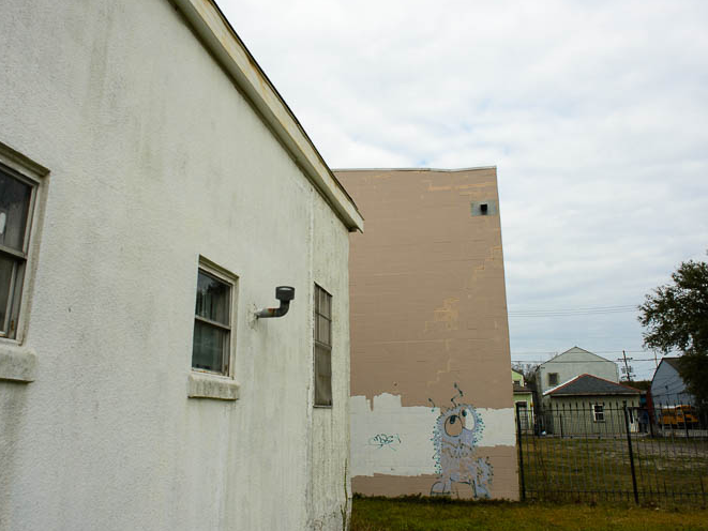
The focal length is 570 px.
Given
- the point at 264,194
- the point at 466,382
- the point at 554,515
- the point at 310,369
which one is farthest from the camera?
the point at 466,382

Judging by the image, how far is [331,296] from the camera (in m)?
8.14

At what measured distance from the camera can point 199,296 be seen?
4.57 metres

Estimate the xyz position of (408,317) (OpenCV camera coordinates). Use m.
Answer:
(1.25, 1.19, 13.10)

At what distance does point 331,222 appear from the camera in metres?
8.25

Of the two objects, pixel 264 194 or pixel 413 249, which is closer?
pixel 264 194

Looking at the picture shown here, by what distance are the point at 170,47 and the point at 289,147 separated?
2574 mm

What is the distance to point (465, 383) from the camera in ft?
41.0

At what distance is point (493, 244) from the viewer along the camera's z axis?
1291cm

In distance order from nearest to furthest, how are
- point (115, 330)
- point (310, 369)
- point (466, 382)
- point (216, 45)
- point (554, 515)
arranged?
point (115, 330) < point (216, 45) < point (310, 369) < point (554, 515) < point (466, 382)

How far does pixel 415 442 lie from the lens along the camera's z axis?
12.4m

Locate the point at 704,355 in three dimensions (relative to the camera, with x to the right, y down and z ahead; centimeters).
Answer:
(1660, 428, 2739)

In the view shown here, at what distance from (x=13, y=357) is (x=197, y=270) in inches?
75.0

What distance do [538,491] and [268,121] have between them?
10197mm

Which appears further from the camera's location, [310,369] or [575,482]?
[575,482]

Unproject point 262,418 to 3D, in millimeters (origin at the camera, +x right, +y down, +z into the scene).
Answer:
(-866, 1449, 5428)

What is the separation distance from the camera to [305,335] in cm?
684

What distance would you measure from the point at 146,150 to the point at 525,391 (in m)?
43.5

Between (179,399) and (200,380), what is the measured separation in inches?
12.5

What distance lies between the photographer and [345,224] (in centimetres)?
910

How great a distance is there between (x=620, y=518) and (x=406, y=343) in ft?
17.2

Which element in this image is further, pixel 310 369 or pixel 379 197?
pixel 379 197

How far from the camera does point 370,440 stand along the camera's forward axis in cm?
1267
